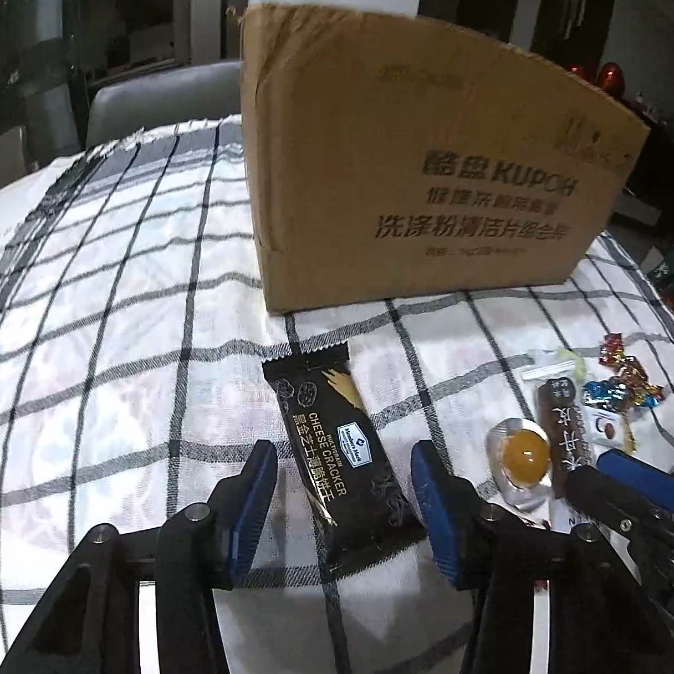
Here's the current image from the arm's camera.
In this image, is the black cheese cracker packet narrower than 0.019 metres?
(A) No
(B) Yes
(A)
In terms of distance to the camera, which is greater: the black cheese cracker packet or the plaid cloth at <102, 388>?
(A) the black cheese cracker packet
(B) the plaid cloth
(B)
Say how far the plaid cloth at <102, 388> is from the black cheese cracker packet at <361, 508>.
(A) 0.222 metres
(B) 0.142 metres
(B)
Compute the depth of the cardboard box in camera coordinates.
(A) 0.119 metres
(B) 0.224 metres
(A)
